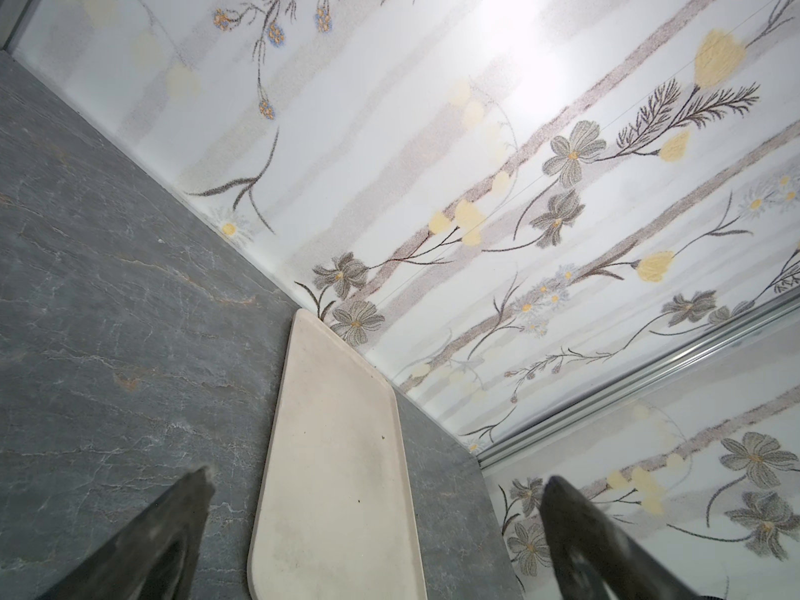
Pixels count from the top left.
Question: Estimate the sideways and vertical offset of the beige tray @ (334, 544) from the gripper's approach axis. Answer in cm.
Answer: Move the gripper 4.1 cm left and 30.2 cm down.

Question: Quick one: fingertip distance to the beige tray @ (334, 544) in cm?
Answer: Around 34.1 cm, I'd say.

